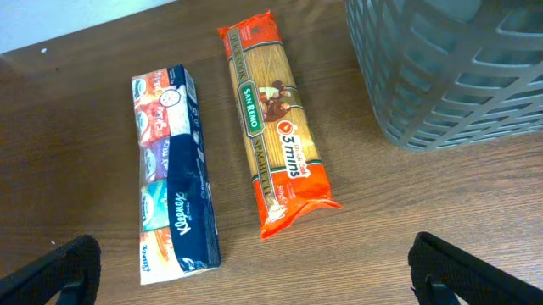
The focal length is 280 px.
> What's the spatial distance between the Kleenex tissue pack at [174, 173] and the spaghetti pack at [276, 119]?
13.4 centimetres
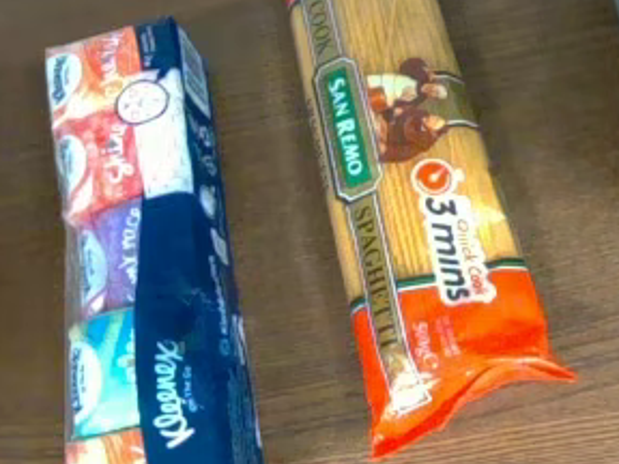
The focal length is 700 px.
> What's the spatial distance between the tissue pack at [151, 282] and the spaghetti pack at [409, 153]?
13.3 centimetres
